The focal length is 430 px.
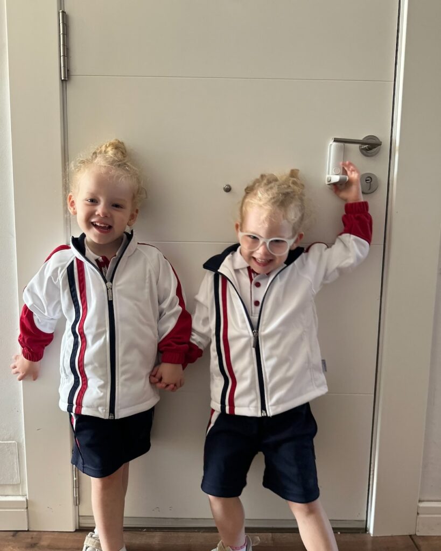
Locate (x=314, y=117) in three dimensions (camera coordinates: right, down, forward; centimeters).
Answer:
(29, -49, 132)

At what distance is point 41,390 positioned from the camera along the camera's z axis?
4.61 feet

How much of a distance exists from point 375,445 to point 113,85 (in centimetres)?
144

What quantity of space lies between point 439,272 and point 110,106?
1163 millimetres

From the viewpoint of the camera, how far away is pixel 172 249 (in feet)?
4.52

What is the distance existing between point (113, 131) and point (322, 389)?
1.02 meters

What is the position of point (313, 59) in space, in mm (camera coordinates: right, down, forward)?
(283, -656, 1298)

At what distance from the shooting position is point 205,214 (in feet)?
4.47

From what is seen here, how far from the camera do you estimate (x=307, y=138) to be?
133cm

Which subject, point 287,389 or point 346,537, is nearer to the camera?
point 287,389

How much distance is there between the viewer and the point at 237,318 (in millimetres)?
1268

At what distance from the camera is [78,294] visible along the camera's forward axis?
1.25 metres

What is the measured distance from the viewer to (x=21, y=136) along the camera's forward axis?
4.28 feet

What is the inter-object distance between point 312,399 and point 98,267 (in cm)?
75

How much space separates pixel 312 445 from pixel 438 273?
2.22 feet

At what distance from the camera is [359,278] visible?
1384mm

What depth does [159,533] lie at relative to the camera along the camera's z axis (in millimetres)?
1484

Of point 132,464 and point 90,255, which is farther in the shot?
point 132,464

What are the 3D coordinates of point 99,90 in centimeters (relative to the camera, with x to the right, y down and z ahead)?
(-37, -57, 131)

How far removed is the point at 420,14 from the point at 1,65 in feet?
4.13
